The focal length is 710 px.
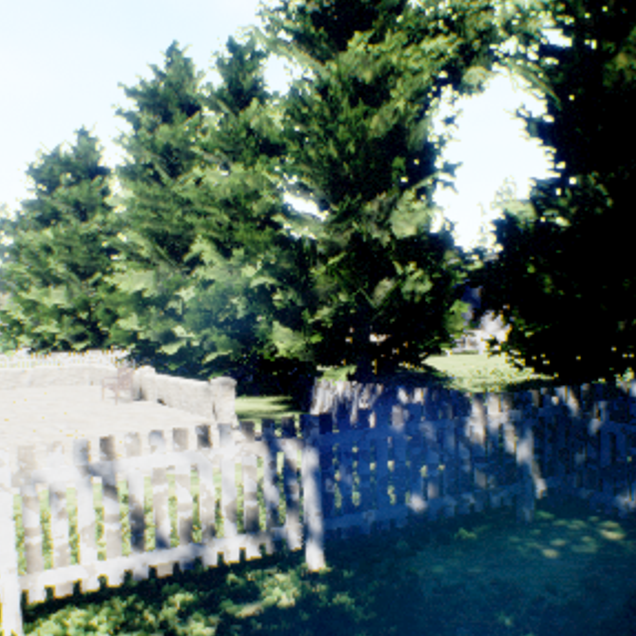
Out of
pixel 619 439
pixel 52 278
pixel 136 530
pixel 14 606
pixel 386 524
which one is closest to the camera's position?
pixel 14 606

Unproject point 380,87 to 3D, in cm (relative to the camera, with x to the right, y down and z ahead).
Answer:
(135, -512, 1653)

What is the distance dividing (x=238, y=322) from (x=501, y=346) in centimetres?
1232

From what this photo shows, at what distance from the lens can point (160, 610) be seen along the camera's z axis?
18.3ft

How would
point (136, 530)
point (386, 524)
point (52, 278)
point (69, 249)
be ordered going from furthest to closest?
point (52, 278), point (69, 249), point (386, 524), point (136, 530)

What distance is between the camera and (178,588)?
596cm

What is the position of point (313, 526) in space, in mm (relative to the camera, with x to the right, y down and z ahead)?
(-52, 1935, 6410)

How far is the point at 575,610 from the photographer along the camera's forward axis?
525 centimetres

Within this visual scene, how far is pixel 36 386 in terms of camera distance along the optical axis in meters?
28.3

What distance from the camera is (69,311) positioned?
34.9 m

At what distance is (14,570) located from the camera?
16.8ft

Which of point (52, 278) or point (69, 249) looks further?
point (52, 278)

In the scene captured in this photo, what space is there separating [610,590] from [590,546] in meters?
1.17

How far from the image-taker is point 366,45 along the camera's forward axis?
17558 millimetres

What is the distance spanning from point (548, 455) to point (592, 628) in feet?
10.4

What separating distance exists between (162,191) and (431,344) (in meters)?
12.4

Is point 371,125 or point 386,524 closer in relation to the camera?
point 386,524

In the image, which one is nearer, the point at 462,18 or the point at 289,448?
the point at 289,448

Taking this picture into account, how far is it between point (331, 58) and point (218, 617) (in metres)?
14.4

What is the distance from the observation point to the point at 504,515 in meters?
8.12

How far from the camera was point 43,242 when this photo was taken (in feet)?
142

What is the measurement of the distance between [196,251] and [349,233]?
9510 millimetres

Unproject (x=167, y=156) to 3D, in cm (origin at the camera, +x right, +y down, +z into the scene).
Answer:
(-544, -568, 2563)
